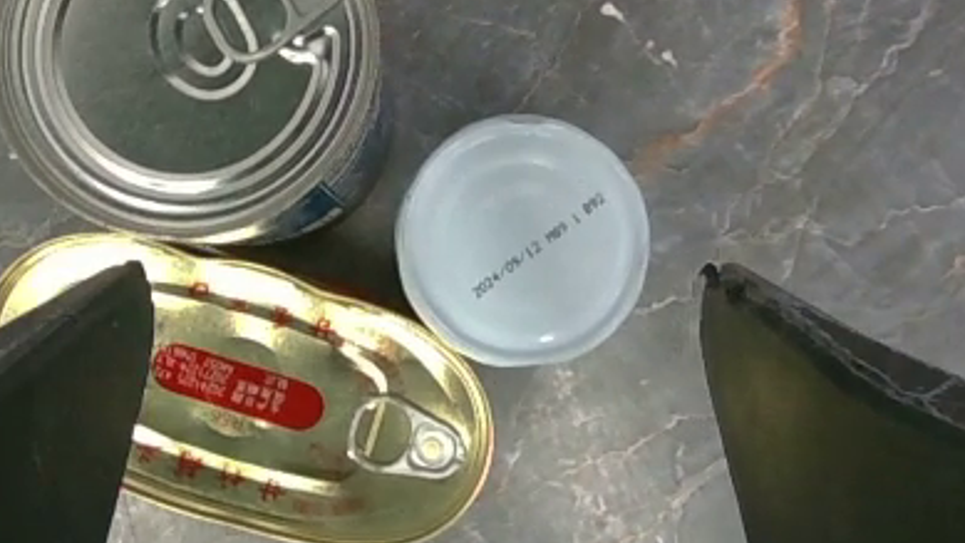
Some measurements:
the round can located at column 182, row 28 left/right of gripper: left
approach-axis distance from the gripper tips to the round can located at column 182, row 28: 81 millimetres
